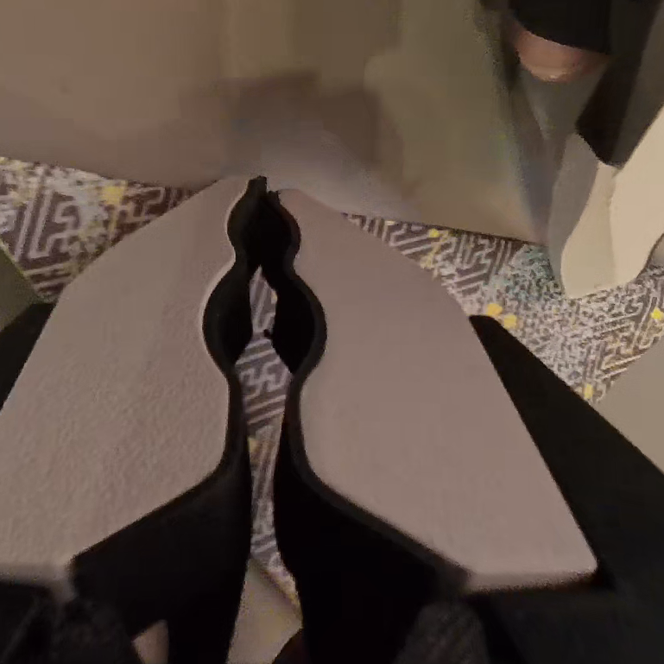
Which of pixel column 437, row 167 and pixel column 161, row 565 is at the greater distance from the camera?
Pixel column 437, row 167
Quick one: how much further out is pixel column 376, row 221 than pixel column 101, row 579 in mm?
Roughly 93 mm
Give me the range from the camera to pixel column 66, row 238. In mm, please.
Roughly 116 mm
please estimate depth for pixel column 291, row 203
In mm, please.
Roughly 116 mm
